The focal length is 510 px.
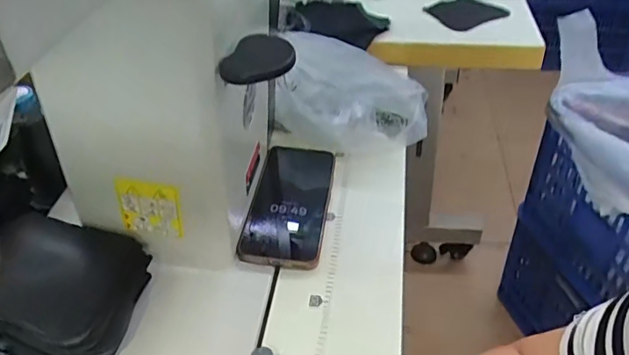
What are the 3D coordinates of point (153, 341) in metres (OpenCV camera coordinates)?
(-0.128, 0.129, 0.415)

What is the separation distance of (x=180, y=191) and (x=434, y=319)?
1011 mm

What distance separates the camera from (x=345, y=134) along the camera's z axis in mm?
565

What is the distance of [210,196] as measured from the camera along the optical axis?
427mm

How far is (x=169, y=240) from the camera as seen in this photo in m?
0.441

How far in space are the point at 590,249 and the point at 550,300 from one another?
19.0cm

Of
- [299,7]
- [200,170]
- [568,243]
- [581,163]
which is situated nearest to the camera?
[200,170]

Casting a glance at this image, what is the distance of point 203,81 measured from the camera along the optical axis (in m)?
0.340

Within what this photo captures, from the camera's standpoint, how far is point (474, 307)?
1321mm

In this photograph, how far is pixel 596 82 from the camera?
3.295 feet

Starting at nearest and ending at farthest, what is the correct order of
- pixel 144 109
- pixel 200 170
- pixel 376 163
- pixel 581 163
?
1. pixel 144 109
2. pixel 200 170
3. pixel 376 163
4. pixel 581 163

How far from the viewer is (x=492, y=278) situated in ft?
4.789

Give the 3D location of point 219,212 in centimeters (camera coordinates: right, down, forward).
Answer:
(-8.0, 2.9, 44.0)

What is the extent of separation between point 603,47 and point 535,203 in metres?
1.657

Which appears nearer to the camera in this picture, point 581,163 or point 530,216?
point 581,163

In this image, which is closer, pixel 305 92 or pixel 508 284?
pixel 305 92

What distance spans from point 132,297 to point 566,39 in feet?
2.865

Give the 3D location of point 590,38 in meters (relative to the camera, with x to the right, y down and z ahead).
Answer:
(0.532, -0.268, 0.958)

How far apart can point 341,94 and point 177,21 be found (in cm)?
28.2

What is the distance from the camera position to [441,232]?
1326mm

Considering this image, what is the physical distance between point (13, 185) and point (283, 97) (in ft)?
0.936

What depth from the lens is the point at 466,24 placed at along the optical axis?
972mm

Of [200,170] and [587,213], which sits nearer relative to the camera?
[200,170]
